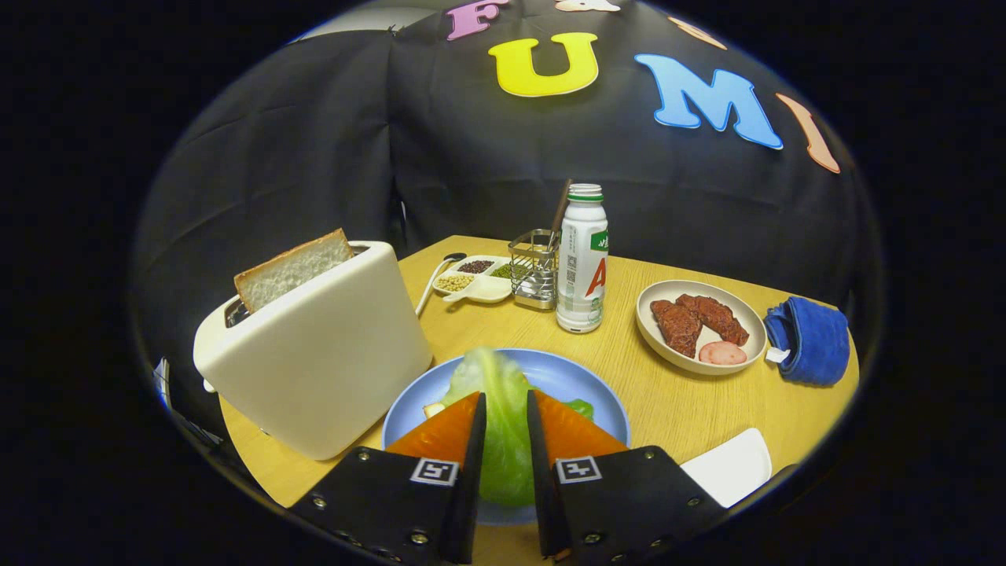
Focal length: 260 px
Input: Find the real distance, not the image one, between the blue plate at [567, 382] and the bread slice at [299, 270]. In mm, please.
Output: around 269 mm
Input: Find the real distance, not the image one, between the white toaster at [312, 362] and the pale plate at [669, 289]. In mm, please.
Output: around 472 mm
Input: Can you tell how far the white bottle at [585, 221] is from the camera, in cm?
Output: around 25.4 cm
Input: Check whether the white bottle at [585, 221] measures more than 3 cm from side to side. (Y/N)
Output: Y
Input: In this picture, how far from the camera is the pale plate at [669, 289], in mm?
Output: around 369 mm
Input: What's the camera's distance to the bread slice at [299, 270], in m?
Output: around 0.158 m
